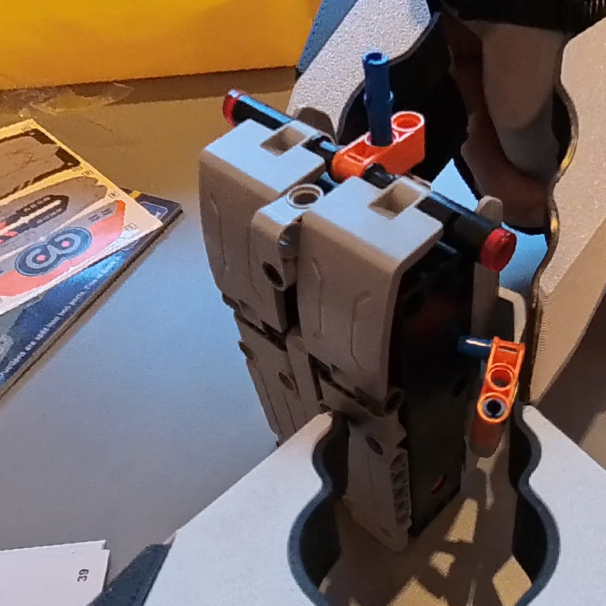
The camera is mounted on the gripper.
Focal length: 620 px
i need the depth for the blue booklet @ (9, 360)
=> 10.9in
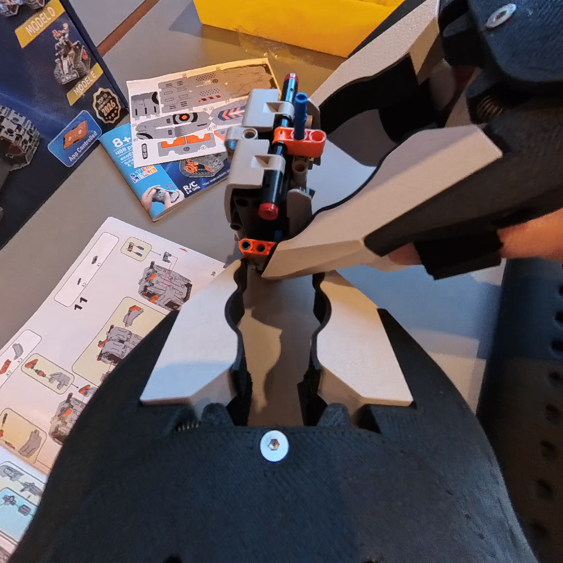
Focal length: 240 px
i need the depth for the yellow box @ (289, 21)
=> 10.7in
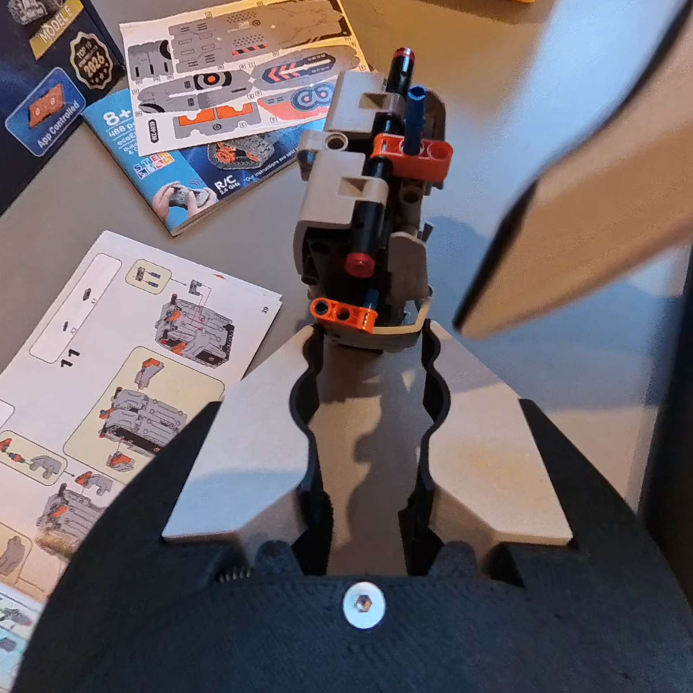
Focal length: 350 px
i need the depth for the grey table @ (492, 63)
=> 10.3in
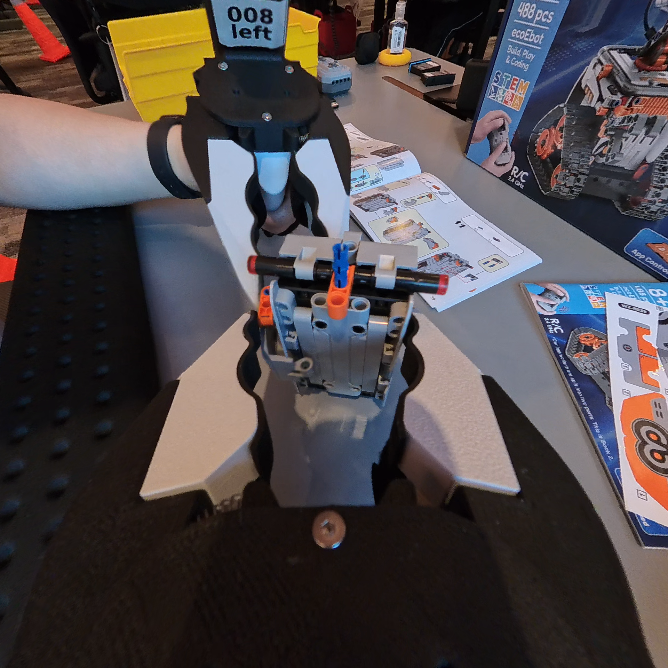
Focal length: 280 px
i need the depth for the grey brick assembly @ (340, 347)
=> 5.0in
